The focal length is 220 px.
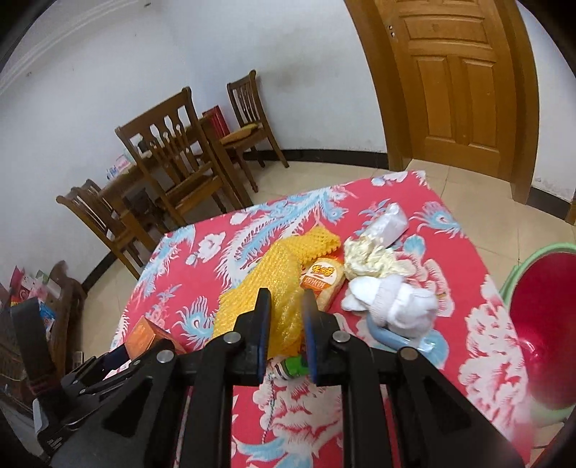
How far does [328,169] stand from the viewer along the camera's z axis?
5.348 feet

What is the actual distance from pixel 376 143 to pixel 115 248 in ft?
6.173

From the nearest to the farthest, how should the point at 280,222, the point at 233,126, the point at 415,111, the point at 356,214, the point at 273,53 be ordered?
the point at 356,214 < the point at 280,222 < the point at 415,111 < the point at 273,53 < the point at 233,126

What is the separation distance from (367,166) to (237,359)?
1.622 m

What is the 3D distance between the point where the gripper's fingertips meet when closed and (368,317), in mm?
94

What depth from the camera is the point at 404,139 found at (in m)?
1.205

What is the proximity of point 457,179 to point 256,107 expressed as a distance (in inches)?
61.40

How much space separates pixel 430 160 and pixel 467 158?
11.28 inches

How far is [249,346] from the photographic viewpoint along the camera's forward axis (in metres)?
0.077

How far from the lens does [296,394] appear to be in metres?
0.161

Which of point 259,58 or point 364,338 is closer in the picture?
point 364,338

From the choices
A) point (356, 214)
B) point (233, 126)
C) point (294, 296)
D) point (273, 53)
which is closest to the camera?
point (294, 296)

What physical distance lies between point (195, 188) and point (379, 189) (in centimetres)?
103.6

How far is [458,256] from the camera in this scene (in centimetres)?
19.6

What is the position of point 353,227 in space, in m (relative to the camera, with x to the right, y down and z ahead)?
(0.091, -0.015, 0.293)

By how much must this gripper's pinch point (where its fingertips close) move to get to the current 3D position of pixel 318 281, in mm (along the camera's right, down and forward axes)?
(31, 8, 93)

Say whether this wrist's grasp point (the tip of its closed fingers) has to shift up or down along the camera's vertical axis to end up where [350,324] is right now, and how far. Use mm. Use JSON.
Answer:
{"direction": "down", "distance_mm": 47}

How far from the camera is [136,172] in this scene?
929 mm

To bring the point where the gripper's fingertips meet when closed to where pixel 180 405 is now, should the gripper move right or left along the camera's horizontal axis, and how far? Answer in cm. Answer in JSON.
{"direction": "left", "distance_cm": 3.8}

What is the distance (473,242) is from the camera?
2.405ft

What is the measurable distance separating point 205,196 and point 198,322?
1.007 m

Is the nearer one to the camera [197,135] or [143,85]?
[197,135]

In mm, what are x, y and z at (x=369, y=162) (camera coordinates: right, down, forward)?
(590, -536, 1428)

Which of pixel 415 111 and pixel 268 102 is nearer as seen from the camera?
pixel 415 111

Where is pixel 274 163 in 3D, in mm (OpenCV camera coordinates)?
(-119, -742, 2096)

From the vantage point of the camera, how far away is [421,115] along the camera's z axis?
1070 millimetres

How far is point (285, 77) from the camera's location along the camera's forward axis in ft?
4.326
